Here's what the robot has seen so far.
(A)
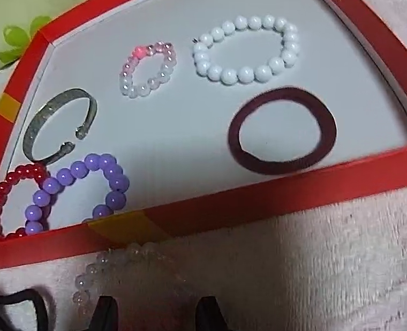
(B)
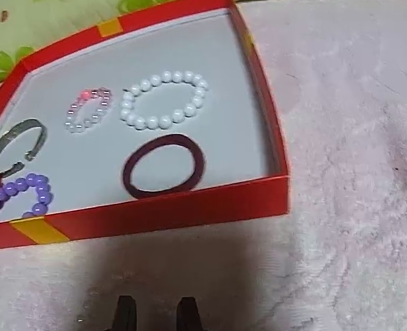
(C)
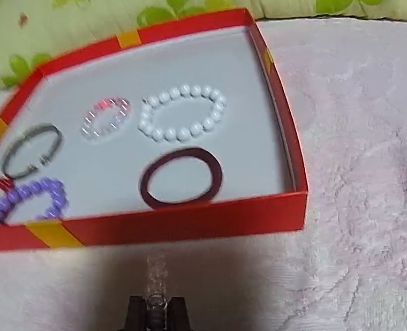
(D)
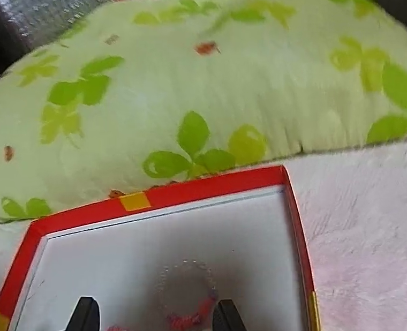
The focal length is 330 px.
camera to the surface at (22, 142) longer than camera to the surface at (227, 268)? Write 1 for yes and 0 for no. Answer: 1
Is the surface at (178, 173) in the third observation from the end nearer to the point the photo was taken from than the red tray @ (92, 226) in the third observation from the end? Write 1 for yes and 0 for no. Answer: 0
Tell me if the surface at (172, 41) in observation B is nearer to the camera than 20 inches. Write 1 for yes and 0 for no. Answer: 1
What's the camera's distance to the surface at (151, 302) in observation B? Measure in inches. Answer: Measured from the camera, the surface at (151, 302) in observation B is 5.7 inches away.
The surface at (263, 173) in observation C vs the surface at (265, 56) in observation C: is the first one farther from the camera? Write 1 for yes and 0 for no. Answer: 0
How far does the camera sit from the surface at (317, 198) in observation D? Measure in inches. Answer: The image puts the surface at (317, 198) in observation D at a depth of 10.6 inches.
